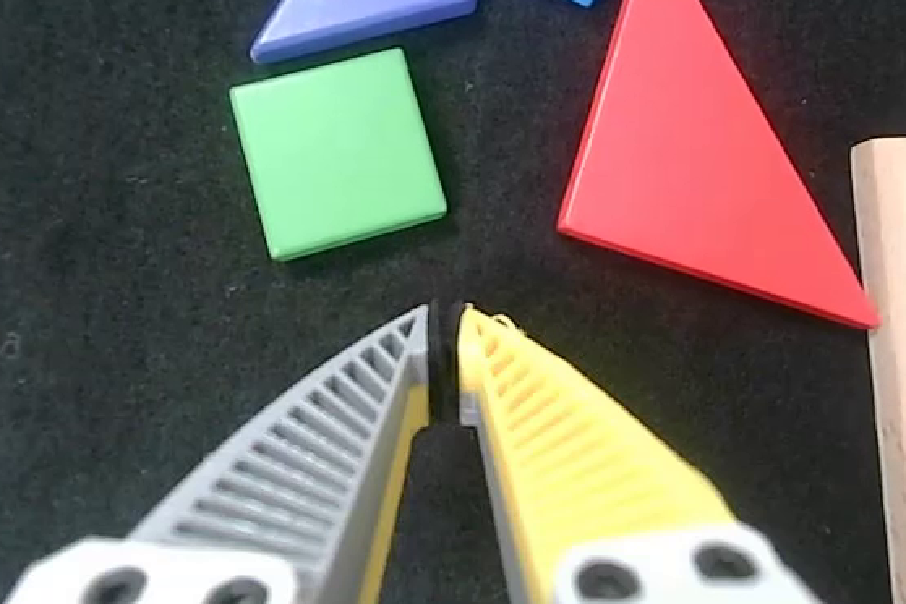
Moving the red triangle horizontally to reach the green square: right or left?
Left.
Is the green square thinner than 20 millimeters across? Yes or no?
No.
